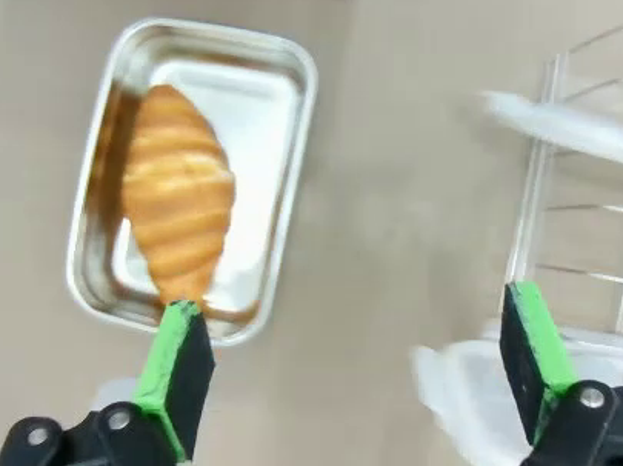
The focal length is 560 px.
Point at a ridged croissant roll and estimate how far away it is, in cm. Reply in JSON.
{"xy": [179, 183], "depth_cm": 32.1}
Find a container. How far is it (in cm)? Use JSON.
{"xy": [251, 80], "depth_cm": 36.7}
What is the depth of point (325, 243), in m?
0.362
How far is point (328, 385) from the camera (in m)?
0.352
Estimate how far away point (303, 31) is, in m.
0.374
